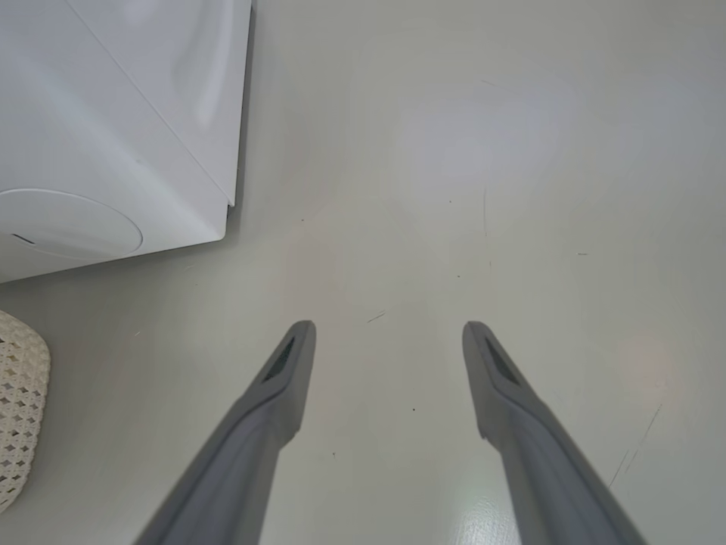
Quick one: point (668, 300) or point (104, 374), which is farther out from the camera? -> point (104, 374)
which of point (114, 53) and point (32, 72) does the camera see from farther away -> point (114, 53)
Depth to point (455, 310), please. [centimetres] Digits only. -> 27.5
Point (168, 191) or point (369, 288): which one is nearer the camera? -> point (168, 191)
